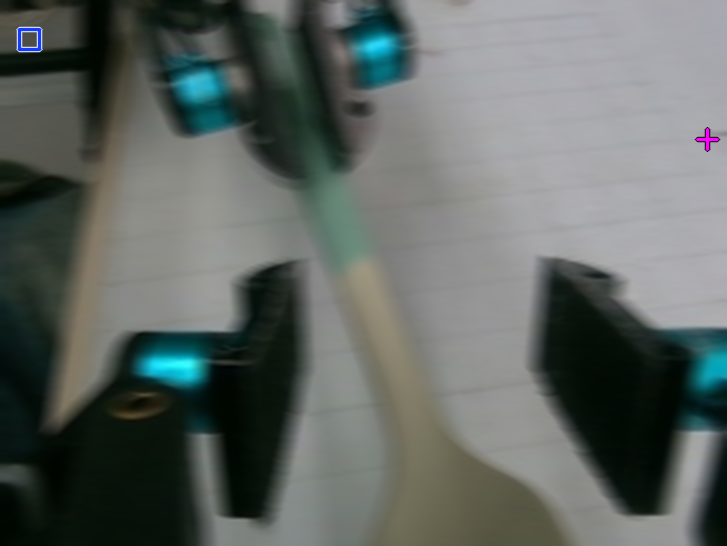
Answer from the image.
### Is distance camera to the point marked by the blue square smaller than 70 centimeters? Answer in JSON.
{"estimate": false}

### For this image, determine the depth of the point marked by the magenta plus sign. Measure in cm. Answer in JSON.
{"estimate_cm": 23.8}

